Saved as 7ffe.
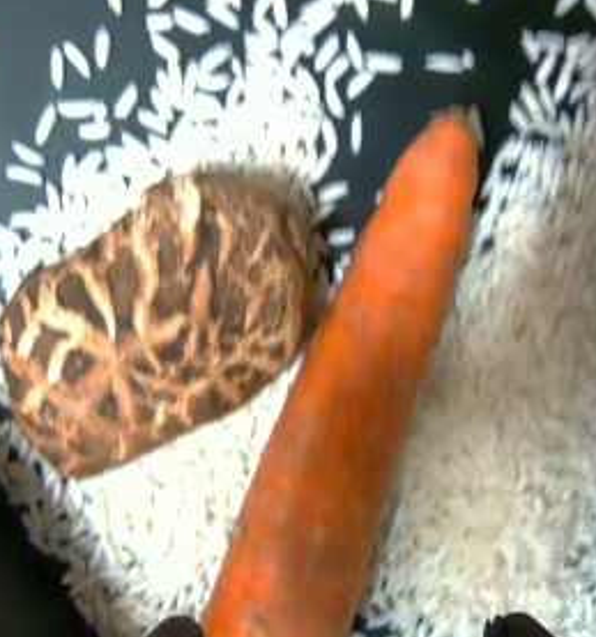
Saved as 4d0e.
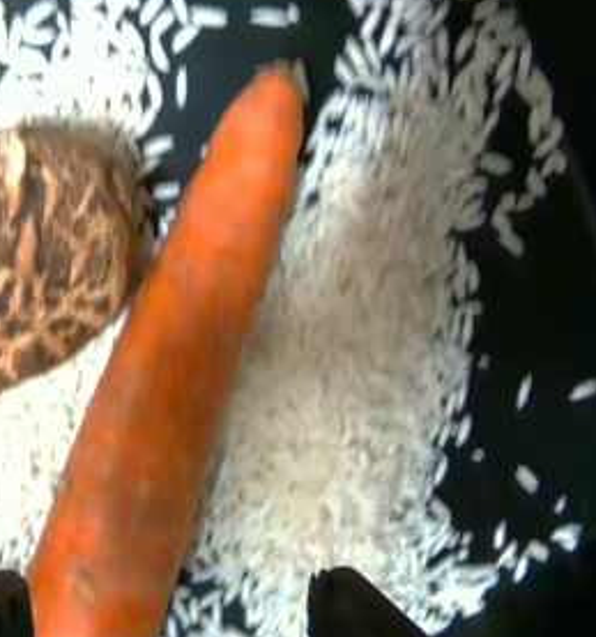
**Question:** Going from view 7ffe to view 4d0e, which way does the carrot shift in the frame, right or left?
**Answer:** left

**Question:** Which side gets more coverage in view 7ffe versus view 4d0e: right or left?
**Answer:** left

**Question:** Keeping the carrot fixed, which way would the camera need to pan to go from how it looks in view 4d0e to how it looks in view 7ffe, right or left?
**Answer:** left

